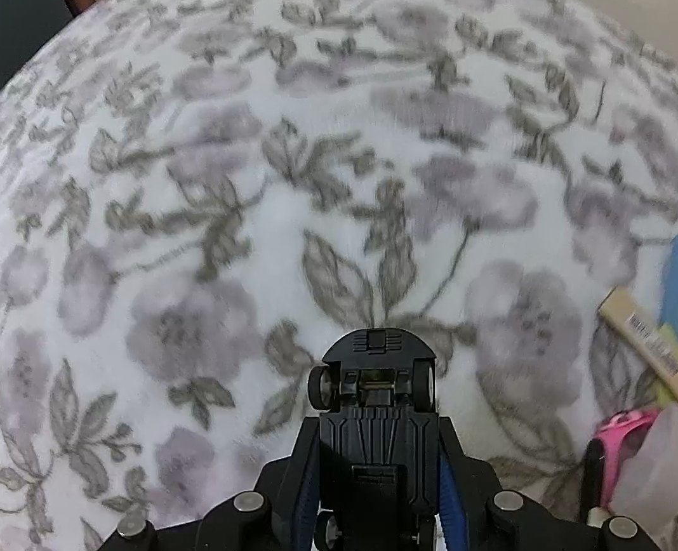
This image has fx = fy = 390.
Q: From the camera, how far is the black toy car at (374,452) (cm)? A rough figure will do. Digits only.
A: 9
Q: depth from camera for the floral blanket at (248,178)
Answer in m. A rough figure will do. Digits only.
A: 0.21
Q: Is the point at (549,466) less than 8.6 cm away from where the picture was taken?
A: no
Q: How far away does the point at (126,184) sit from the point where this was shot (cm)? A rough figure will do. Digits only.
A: 23
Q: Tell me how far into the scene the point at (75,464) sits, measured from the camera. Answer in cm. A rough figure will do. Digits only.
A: 16
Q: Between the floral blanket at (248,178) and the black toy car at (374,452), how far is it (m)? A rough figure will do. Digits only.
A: 0.17
